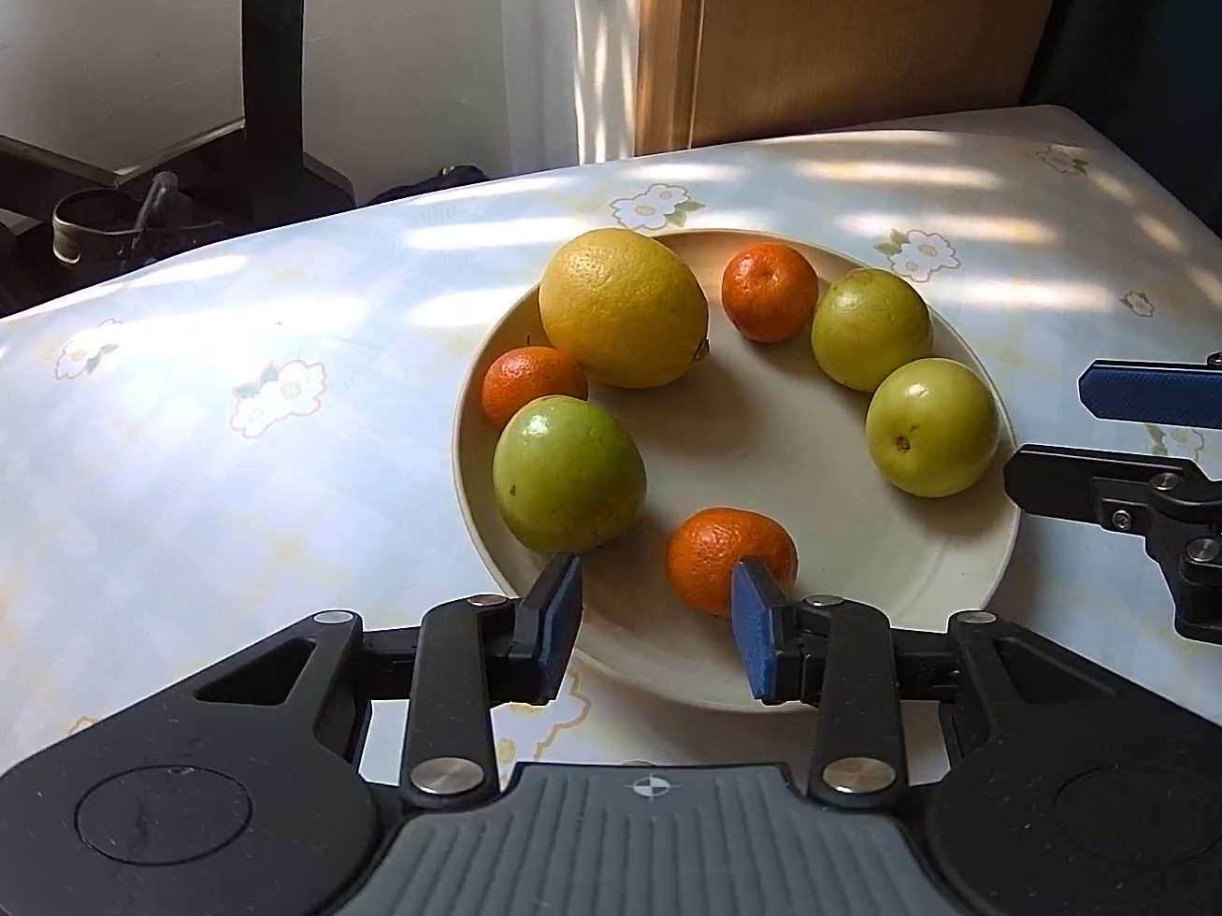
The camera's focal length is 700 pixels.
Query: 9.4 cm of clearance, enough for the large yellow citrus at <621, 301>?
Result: Yes.
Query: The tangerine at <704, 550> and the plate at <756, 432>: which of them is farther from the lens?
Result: The plate.
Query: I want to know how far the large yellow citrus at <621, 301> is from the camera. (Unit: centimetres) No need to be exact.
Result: Approximately 23 cm.
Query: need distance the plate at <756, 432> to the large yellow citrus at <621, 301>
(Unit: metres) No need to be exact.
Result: Approximately 0.07 m.
